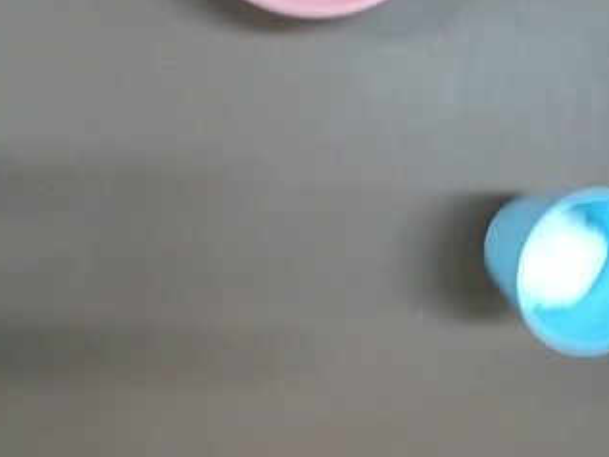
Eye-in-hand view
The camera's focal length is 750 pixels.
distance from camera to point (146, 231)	40 cm
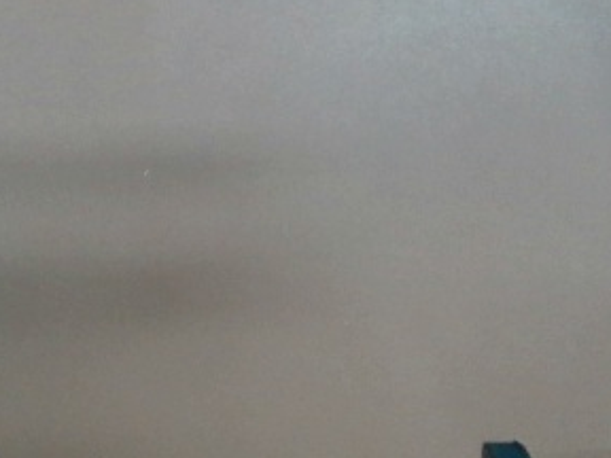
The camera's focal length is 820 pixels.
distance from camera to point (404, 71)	55 cm
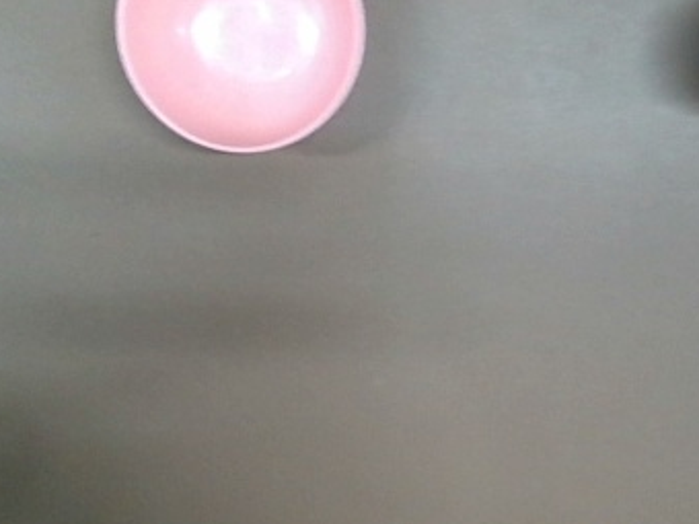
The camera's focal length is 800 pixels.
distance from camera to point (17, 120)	51 cm
